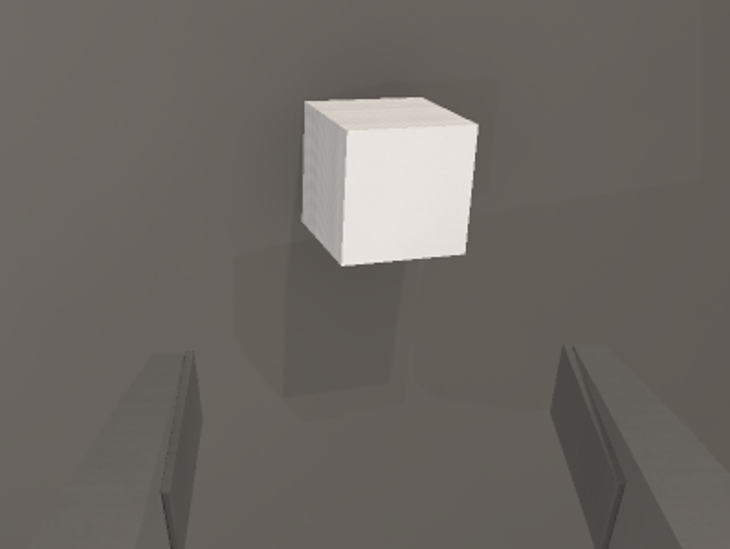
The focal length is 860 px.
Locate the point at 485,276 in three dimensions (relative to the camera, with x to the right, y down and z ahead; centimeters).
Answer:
(2.8, 0.0, 20.3)

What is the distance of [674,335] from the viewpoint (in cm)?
23.2

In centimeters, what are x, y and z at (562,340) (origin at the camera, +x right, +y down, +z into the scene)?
(5.0, 1.7, 21.9)

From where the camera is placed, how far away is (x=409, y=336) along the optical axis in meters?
0.202

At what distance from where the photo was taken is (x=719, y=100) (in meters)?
0.208

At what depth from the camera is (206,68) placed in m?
0.162

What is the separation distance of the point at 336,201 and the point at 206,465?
0.247ft

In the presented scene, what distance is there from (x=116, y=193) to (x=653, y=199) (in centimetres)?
12.8

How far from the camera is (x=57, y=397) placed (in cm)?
17.6

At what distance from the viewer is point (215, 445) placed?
0.195m

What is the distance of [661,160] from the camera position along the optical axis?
208 mm

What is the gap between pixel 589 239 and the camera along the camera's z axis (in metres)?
0.210

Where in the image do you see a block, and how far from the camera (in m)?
(387, 179), 0.156 m
